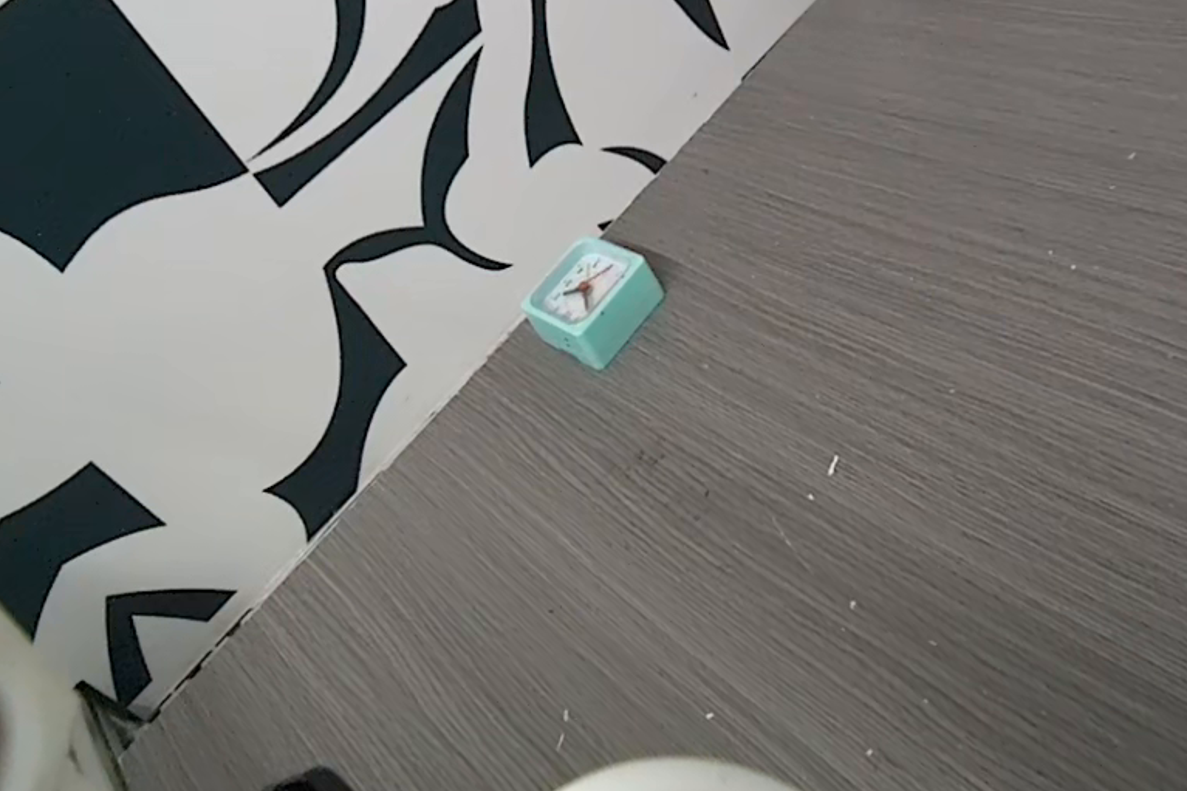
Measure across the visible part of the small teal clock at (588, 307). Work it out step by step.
Actual size ≈ 6.7 cm
Edge pixels: (555, 346), (636, 253)
Size in pixels = sqrt((636 - 555)^2 + (346 - 253)^2) = 123 px
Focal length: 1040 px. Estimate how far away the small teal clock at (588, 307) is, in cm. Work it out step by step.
Distance from the camera = focal length * actual size / size in pixels = 1040 * 6.7 / 123 = 56.7 cm
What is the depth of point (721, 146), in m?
0.679
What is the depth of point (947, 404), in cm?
47.4
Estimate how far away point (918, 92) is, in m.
0.625
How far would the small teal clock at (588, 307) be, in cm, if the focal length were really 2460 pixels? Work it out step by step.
Distance from the camera = focal length * actual size / size in pixels = 2460 * 6.7 / 123 = 134.0 cm
